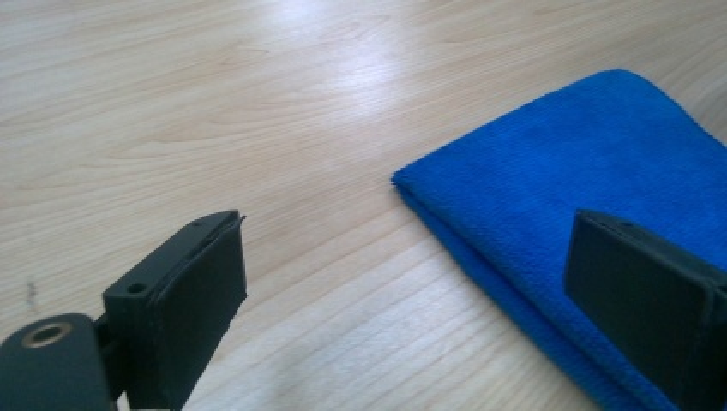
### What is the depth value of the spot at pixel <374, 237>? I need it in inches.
6.6 inches

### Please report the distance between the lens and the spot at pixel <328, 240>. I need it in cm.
16.5 centimetres

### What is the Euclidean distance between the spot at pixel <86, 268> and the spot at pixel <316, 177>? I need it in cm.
10.5 centimetres

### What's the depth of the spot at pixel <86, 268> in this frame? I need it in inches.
6.0 inches

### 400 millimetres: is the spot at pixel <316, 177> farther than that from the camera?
Nope

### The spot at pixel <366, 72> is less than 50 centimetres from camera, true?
Yep

